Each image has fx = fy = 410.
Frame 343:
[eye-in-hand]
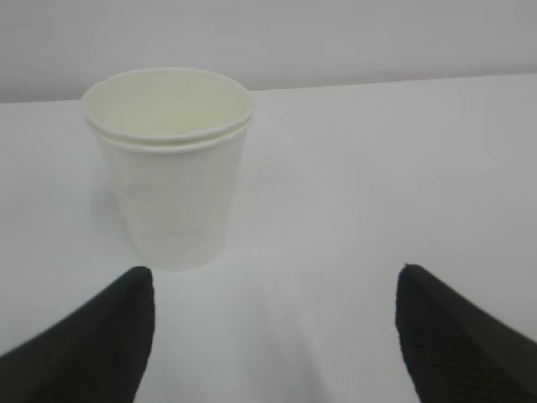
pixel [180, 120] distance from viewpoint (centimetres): 22.1
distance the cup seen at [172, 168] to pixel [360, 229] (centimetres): 13.6
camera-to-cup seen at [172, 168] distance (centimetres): 18.0
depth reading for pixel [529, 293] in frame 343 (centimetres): 23.2
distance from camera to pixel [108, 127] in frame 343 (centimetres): 17.1
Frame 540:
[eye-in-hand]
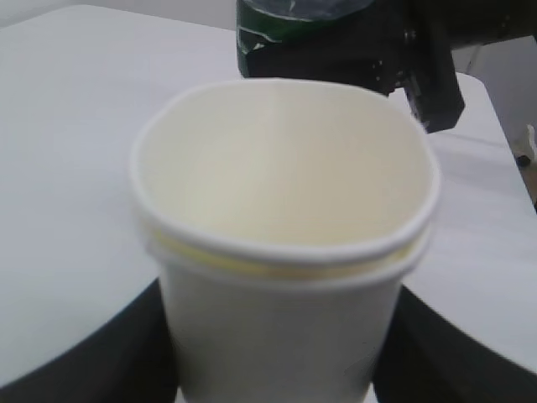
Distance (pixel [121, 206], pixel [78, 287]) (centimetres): 6.6
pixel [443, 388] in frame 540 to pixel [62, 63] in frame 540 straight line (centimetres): 46.5
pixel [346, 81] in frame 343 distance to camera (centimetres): 46.8
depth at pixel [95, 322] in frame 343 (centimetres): 8.2
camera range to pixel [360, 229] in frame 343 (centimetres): 26.4
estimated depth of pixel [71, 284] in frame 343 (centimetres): 21.2
